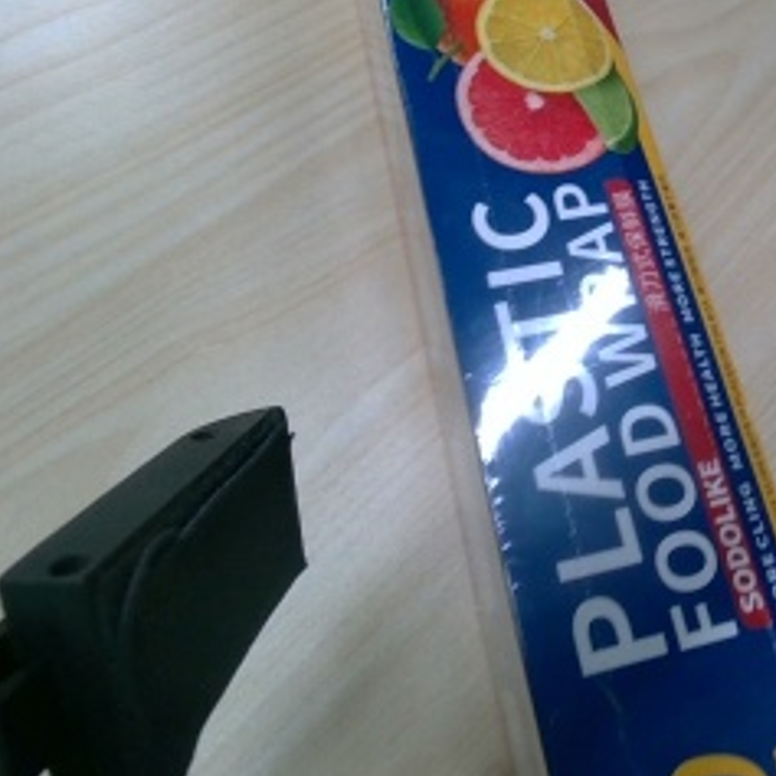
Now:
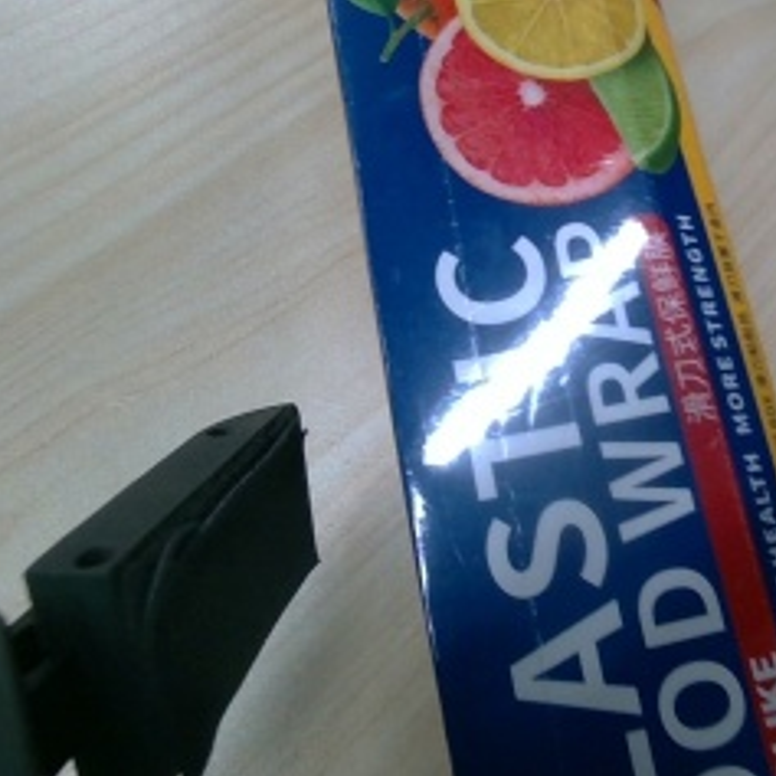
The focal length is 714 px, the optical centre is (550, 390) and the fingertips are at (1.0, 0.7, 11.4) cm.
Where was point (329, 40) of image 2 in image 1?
[372, 76]
